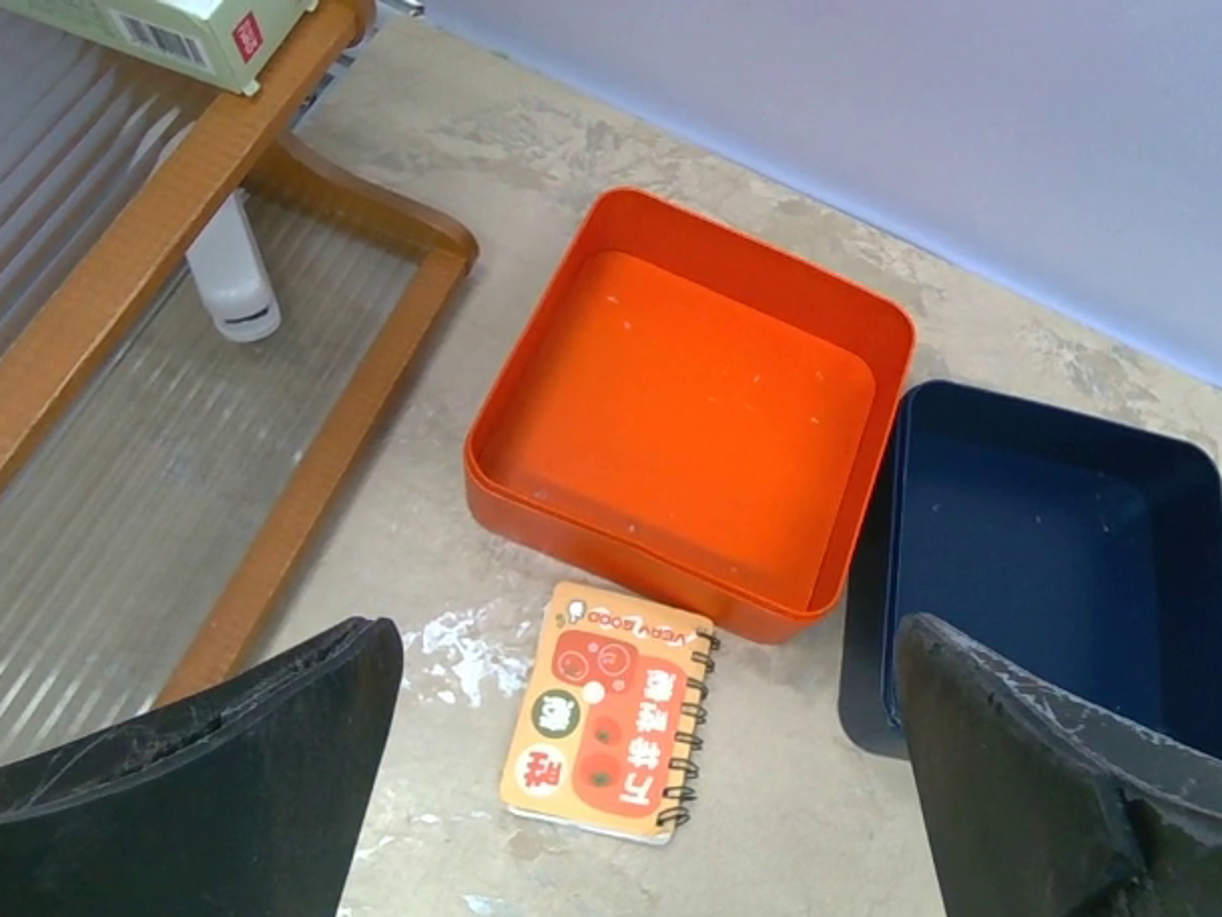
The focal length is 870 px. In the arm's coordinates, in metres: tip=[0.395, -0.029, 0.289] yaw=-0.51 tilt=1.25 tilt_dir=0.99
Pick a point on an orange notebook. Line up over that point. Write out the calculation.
Orange notebook: at (602, 771)
Going straight down, the gripper lands at: (549, 778)
Gap right in the picture ≈ 0.024 m
Gap up in the picture ≈ 0.004 m
Picture right, in the arm's axes = (cos(yaw), sin(yaw)) = (cos(-0.51), sin(-0.51)) = (0.873, -0.488)
Picture up, in the arm's axes = (-sin(yaw), cos(yaw)) = (0.488, 0.873)
Move = gap right * picture right + gap up * picture up = 0.024 * (0.873, -0.488) + 0.004 * (0.488, 0.873) = (0.023, -0.008) m
New position = tip + move = (0.395, -0.029) + (0.023, -0.008) = (0.418, -0.037) m
Distance to move = sqrt(0.023^2 + (-0.008)^2) = 0.024 m
Lined up before the move (within 0.02 m)? 0.024 >= 0.02, so no
